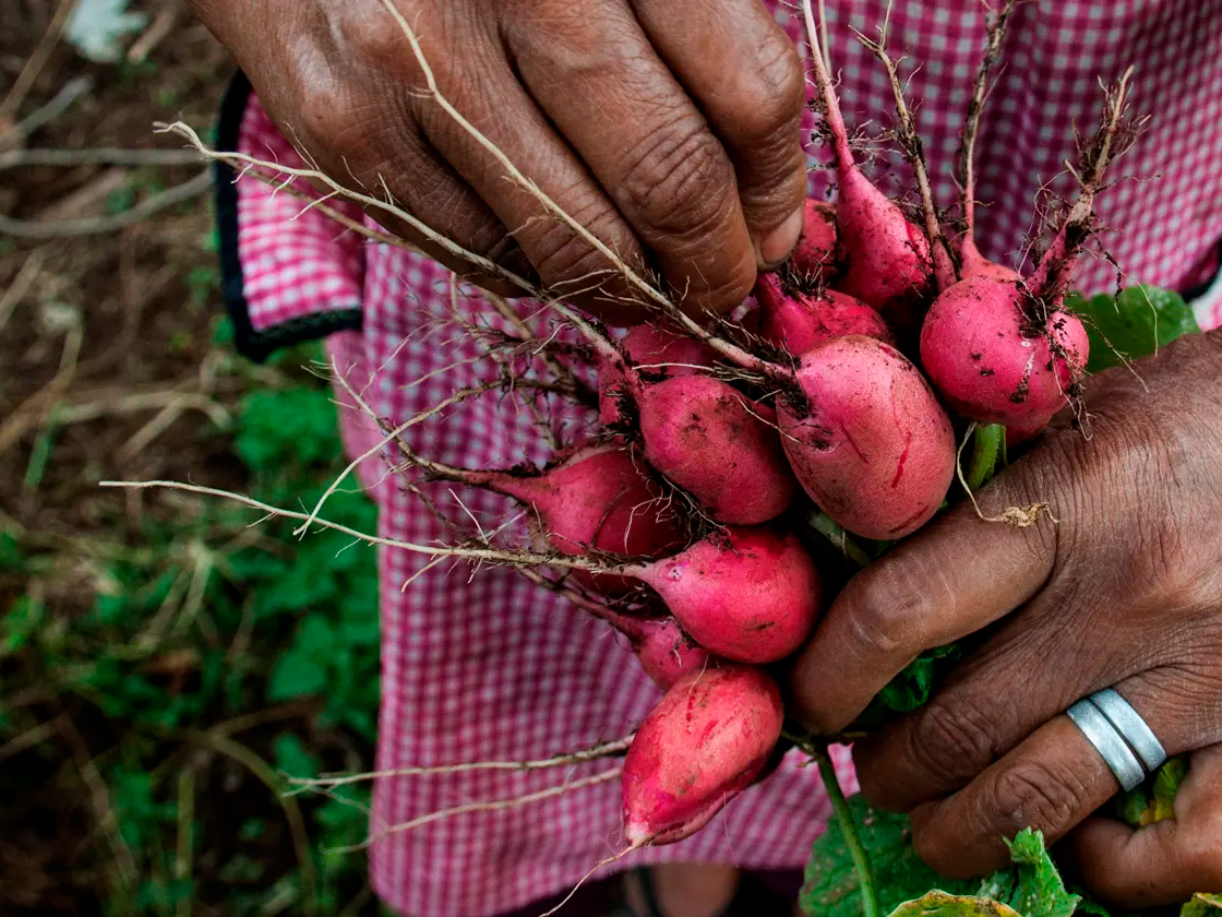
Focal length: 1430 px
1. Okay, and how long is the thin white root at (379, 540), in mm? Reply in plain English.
Measured along its longest side, the thin white root at (379, 540) is about 105 millimeters.
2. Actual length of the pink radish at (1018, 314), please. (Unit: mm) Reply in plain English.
Measured end to end, the pink radish at (1018, 314) is approximately 69 millimeters.
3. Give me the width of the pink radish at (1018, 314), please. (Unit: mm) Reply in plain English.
The physical width of the pink radish at (1018, 314) comes out to 27 millimeters.
